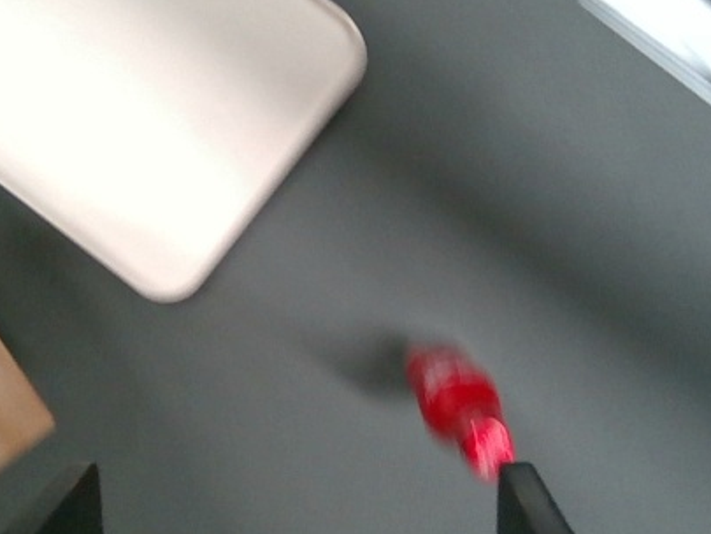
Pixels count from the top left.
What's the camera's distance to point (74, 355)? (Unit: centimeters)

The depth is 54.4 cm.

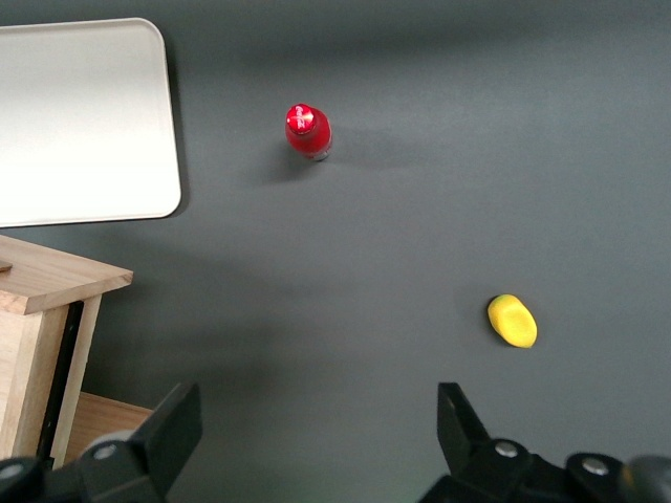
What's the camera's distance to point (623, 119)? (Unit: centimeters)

The depth is 57.4 cm.

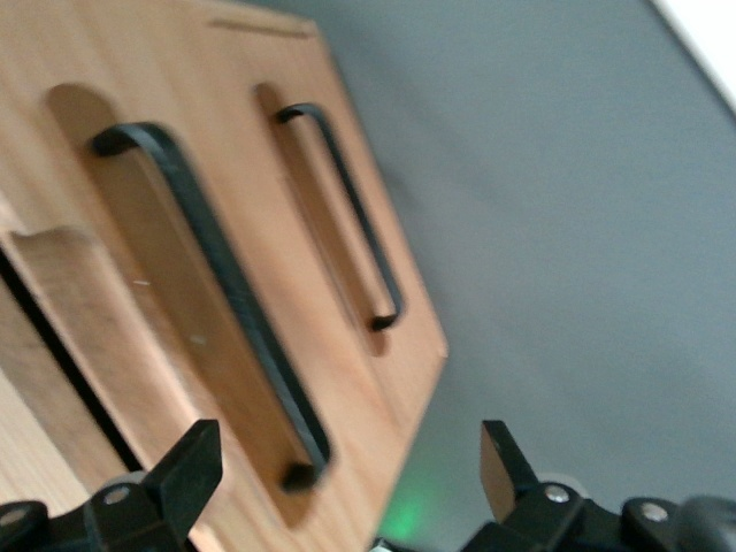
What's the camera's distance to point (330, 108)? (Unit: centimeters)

The depth is 36.8 cm.

